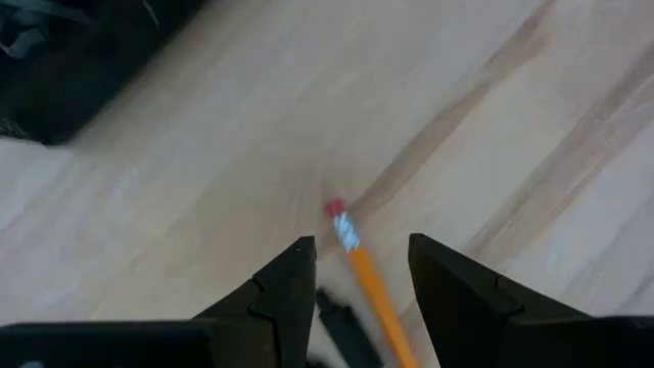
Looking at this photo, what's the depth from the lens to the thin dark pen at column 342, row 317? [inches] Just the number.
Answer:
5.3
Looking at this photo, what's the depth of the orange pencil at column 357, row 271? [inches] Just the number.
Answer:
5.3
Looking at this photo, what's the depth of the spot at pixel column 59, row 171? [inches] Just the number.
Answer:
5.0
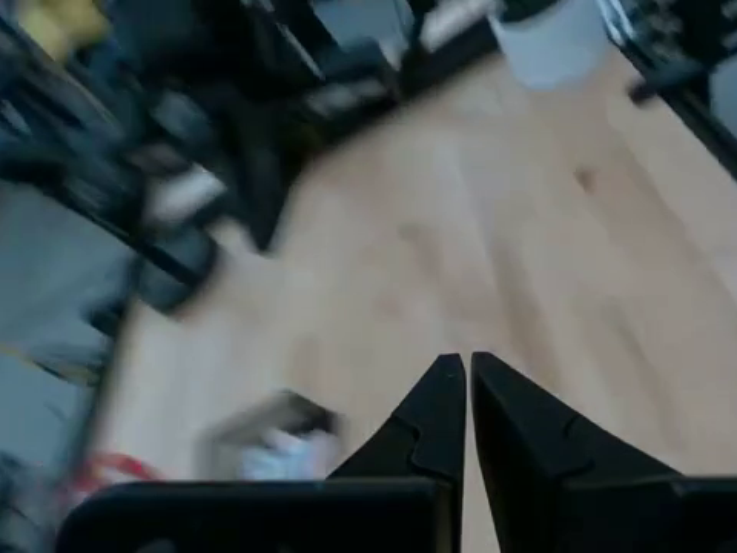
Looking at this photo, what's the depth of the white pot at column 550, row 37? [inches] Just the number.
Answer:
17.9
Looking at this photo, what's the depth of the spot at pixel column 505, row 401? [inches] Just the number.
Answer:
3.0
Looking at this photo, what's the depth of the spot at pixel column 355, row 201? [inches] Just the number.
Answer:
22.8
